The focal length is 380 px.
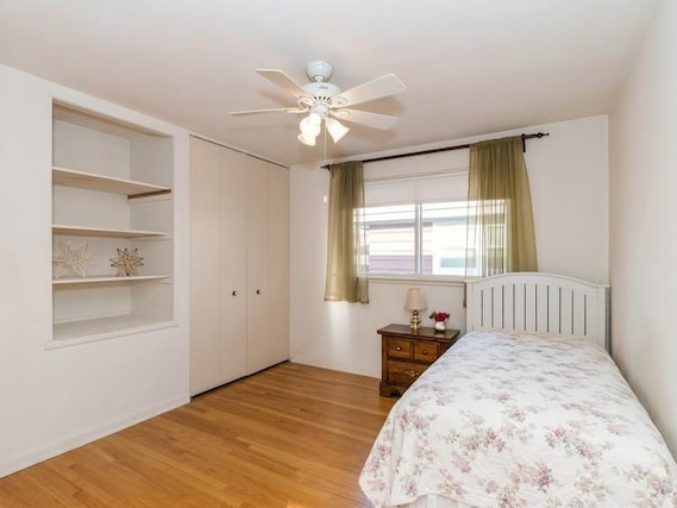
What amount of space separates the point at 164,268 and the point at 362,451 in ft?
7.29

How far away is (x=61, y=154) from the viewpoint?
304 cm

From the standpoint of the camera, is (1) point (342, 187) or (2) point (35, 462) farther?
(1) point (342, 187)

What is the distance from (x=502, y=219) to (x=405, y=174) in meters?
1.06

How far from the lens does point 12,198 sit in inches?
89.7

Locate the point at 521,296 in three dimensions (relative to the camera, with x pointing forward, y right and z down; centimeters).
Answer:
(323, 152, 36)

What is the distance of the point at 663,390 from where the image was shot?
1.67 m

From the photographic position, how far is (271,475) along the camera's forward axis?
2.25 meters

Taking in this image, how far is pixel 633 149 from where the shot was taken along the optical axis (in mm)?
2237

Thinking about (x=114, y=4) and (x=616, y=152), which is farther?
(x=616, y=152)

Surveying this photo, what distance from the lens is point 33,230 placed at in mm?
2373

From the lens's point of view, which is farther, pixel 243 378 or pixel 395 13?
pixel 243 378

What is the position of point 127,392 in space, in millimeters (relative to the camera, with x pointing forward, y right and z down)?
(2897, -1631, 1068)

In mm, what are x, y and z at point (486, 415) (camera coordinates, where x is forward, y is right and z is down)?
(1594, 604, 665)

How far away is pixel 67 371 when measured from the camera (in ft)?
8.32

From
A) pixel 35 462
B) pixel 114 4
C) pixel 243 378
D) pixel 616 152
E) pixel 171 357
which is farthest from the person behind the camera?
pixel 243 378

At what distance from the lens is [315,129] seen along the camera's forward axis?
2176mm

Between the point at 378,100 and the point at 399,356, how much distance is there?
87.4 inches

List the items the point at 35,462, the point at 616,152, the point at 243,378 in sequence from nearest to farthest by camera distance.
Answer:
the point at 35,462, the point at 616,152, the point at 243,378

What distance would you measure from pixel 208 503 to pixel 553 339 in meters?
2.49

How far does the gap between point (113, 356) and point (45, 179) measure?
1335 millimetres

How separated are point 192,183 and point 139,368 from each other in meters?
1.64

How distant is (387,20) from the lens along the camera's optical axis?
6.04 ft
